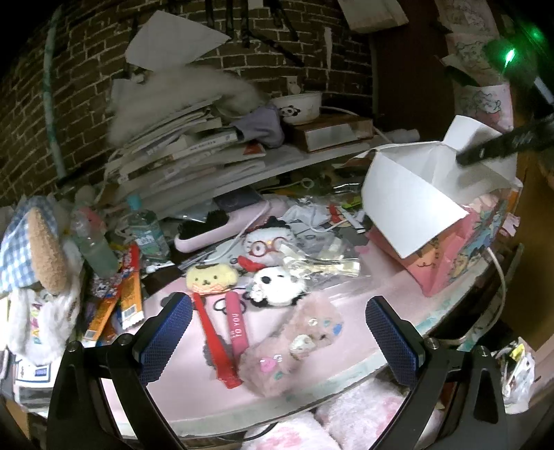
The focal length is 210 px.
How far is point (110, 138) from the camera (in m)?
0.322
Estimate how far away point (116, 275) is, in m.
0.262
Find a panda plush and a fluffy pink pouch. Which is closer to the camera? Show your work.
Panda plush: at (279, 286), depth: about 21.8 cm
Fluffy pink pouch: at (294, 346), depth: about 15.4 cm
Compare the depths: 15.4 < 21.8
Answer: fluffy pink pouch
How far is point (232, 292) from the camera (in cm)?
23.3
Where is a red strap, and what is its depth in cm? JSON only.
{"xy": [213, 341], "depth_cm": 18.6}
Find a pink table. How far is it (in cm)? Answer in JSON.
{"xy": [346, 346], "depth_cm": 18.1}
